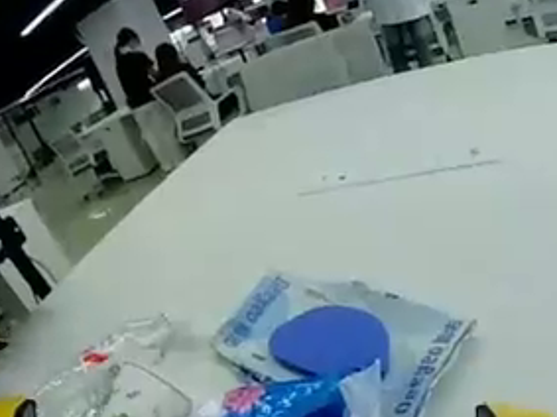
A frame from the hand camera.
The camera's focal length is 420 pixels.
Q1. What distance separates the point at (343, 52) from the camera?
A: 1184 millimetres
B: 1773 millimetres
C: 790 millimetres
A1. A

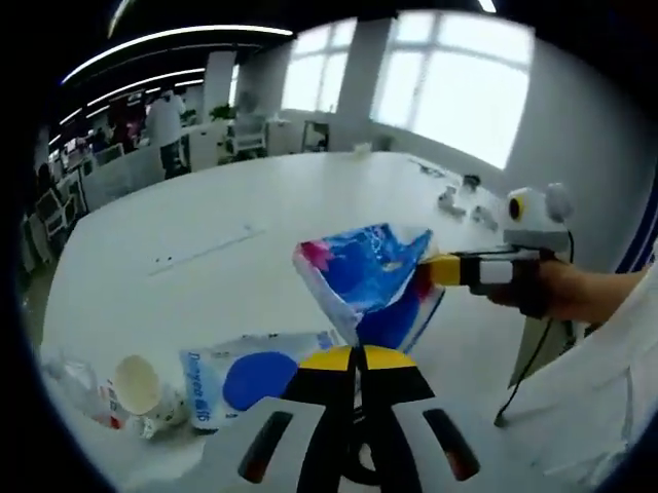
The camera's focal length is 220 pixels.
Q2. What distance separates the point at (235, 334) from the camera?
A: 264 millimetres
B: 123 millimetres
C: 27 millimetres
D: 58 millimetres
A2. A

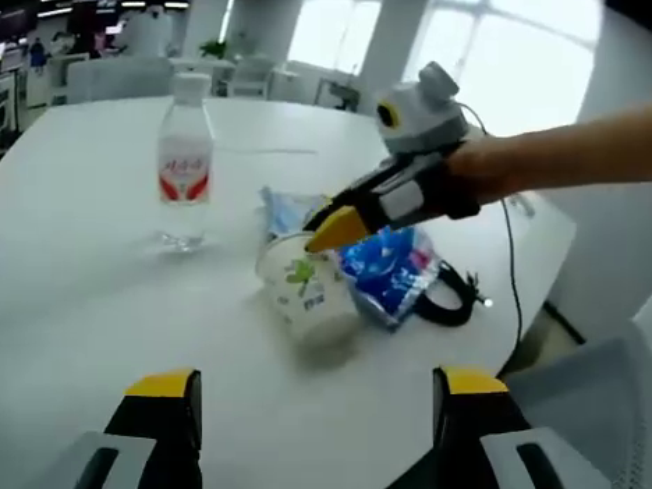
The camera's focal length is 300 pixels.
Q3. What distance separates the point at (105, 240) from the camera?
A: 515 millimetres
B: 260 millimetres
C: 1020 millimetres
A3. B

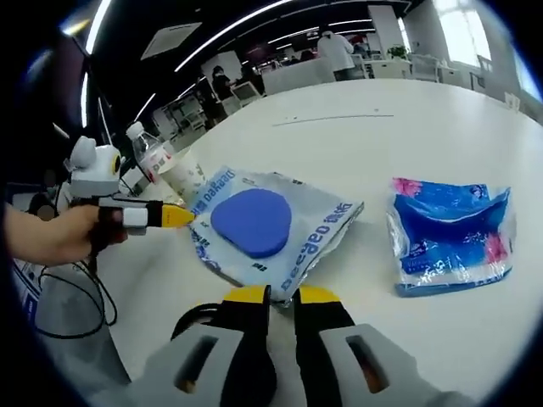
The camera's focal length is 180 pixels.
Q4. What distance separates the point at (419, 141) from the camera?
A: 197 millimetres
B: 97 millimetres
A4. A

